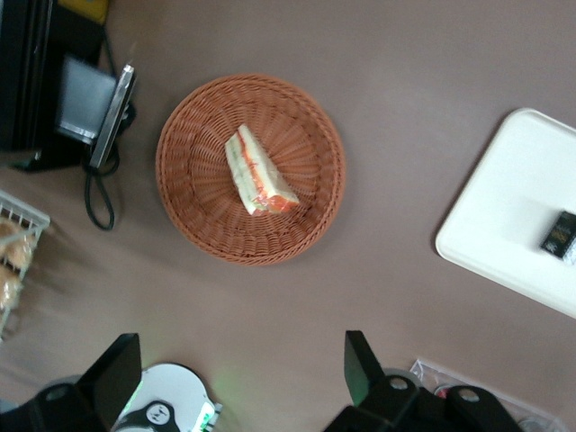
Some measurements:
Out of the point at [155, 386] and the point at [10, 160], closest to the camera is the point at [10, 160].
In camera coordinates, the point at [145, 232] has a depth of 636 mm.
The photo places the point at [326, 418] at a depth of 712 mm.
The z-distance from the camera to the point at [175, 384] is 690 mm.
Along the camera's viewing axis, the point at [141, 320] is 685 mm out.
